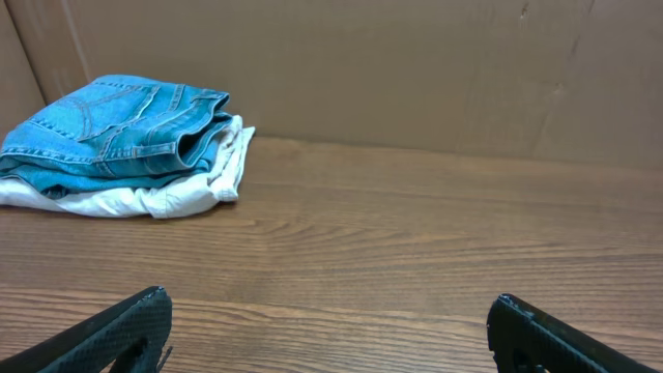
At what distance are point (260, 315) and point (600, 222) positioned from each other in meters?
0.464

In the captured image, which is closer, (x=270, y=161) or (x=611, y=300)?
(x=611, y=300)

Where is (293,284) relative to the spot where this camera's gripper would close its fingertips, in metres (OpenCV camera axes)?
(-0.036, 0.058, 0.225)

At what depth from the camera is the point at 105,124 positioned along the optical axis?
16.87 inches

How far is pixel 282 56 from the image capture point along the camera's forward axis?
1.802 ft

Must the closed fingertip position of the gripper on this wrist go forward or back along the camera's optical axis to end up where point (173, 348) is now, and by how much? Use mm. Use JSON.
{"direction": "forward", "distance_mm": 159}

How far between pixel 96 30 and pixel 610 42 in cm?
81.9

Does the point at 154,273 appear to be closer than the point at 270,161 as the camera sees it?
Yes

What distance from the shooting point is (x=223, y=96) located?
48.9cm

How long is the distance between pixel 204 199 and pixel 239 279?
0.371ft

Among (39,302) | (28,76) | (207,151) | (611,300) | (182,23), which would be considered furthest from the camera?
(28,76)

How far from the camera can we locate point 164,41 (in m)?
0.546

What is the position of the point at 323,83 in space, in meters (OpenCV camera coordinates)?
(-0.016, -0.176, 0.570)

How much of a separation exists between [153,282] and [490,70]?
56.0cm

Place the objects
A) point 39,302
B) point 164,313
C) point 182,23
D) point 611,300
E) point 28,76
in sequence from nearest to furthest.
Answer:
point 164,313, point 39,302, point 611,300, point 182,23, point 28,76

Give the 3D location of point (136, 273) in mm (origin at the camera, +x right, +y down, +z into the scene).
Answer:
(-186, 81, 315)

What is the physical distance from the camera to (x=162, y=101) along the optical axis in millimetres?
483

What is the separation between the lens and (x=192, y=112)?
452 millimetres

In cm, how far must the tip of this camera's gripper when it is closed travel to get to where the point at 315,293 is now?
22.7

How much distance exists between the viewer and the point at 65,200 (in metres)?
0.367

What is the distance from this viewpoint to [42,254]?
0.325 m

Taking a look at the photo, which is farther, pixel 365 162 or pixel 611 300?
pixel 365 162

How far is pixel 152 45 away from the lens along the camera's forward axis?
0.550 m

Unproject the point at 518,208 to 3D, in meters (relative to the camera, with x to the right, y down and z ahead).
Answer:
(0.261, 0.030, 0.472)

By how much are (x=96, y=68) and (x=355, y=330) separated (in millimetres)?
615

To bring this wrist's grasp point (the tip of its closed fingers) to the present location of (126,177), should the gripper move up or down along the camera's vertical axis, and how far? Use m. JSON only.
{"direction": "up", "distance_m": 0.045}

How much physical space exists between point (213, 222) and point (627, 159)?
28.85 inches
